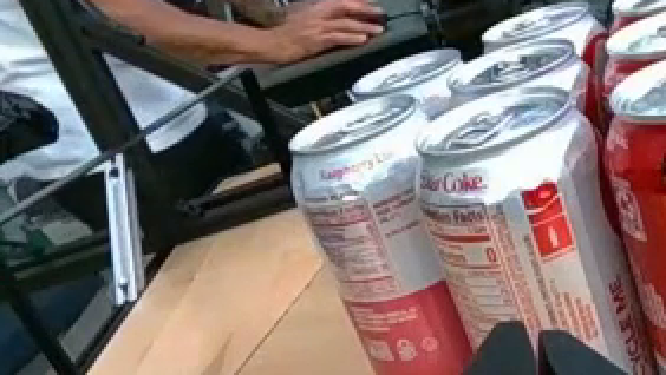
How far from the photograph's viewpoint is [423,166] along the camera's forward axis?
0.250 m

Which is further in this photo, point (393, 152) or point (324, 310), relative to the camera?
point (324, 310)

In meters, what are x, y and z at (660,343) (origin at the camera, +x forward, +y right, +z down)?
(0.231, 0.105, 0.050)

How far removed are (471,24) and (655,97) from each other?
1.661 feet

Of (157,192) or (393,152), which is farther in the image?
(157,192)

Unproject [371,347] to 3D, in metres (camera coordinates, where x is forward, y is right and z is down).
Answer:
(0.328, 0.018, 0.069)

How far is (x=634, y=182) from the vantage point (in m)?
0.208

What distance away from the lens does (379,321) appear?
315mm

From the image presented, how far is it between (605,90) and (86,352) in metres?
0.515

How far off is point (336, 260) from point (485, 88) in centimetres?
9.0

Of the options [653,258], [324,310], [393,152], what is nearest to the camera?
[653,258]

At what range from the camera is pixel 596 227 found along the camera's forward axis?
0.231 metres

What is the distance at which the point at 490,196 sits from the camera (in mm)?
229

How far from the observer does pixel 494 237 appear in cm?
23.3

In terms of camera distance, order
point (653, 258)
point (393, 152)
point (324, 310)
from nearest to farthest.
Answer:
point (653, 258), point (393, 152), point (324, 310)

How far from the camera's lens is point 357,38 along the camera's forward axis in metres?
1.153

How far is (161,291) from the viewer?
71.9cm

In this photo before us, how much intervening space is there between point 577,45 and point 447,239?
0.132 meters

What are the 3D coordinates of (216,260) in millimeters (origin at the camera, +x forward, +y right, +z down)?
(743, -104, 69)

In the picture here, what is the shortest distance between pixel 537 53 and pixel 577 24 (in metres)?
0.044

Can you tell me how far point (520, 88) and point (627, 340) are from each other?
0.099m

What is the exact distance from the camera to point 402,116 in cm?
30.2
